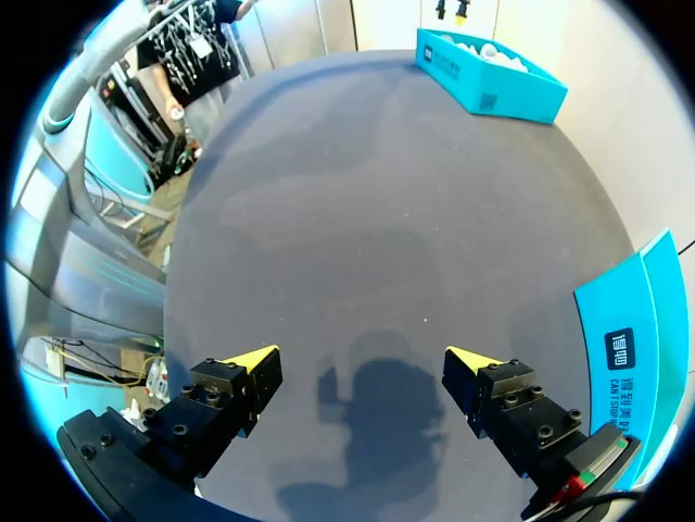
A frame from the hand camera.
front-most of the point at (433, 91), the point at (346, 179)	point at (346, 179)
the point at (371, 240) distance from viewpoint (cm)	28.5
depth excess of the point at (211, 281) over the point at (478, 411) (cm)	21.6
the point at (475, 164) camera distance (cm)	32.2
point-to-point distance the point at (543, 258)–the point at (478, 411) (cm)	29.5
